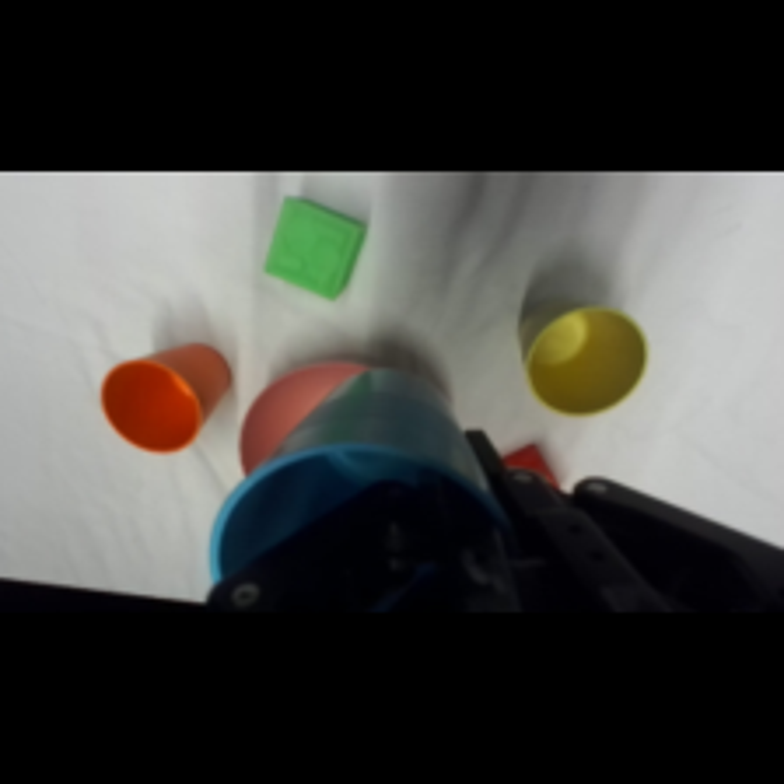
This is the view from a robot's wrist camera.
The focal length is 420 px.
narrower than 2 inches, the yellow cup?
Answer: no
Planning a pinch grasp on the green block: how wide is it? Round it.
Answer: Somewhere near 2 inches.
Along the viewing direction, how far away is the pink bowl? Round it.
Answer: The depth is 15 inches.
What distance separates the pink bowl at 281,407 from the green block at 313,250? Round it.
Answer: It comes to 5 inches.
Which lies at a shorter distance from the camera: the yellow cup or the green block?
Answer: Should be the green block.
